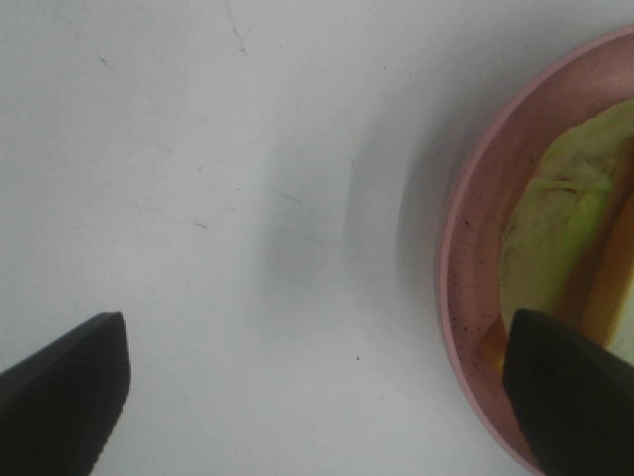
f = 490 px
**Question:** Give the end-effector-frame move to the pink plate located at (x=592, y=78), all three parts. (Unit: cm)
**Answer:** right: 11.9 cm, up: 5.2 cm, forward: 11.5 cm

